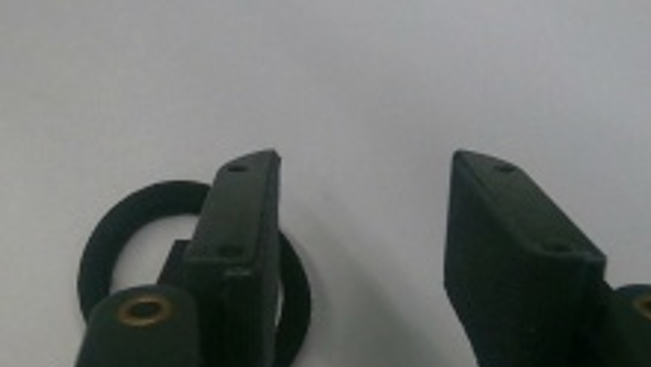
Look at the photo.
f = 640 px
[request] What's the distance from my viewpoint to the point at [578, 173]?
[A] 295 millimeters [B] 137 millimeters
[reply] [B] 137 millimeters
[request] Is the point at [36, 84] nearer the camera than the point at [649, 300], or is it the reverse?
[A] the point at [649, 300] [B] the point at [36, 84]
[reply] [A] the point at [649, 300]
[request] I'm wondering how far the point at [87, 57] is from the point at [36, 84]. Roughly is fine.
[reply] 14 millimeters.
[request] The point at [649, 143] is how far from the camera?
[A] 344 millimeters [B] 140 millimeters [C] 219 millimeters [D] 89 millimeters
[reply] [B] 140 millimeters
